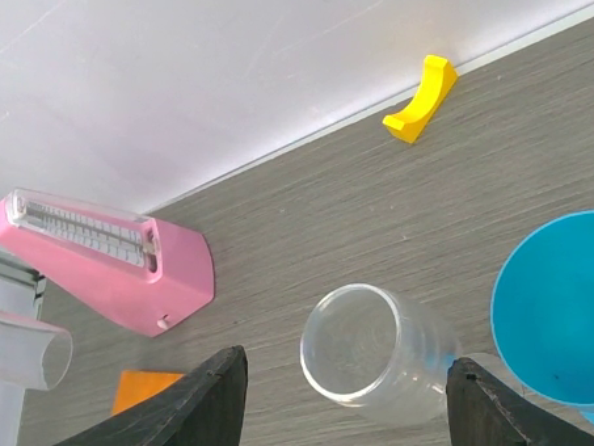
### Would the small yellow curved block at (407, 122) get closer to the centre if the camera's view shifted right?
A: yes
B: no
A

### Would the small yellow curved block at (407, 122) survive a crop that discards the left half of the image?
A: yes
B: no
A

